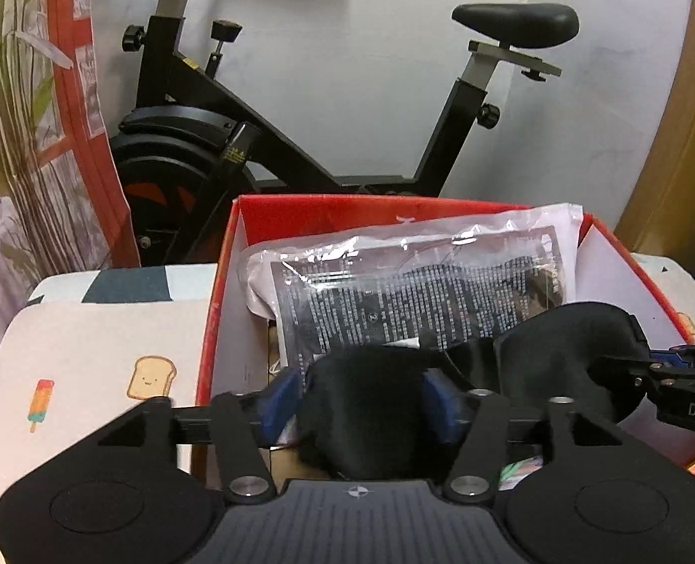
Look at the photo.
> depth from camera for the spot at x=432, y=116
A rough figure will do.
36 inches.
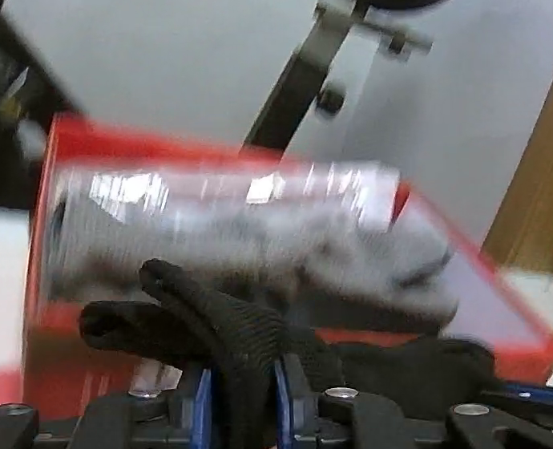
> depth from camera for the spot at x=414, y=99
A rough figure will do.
42 inches.
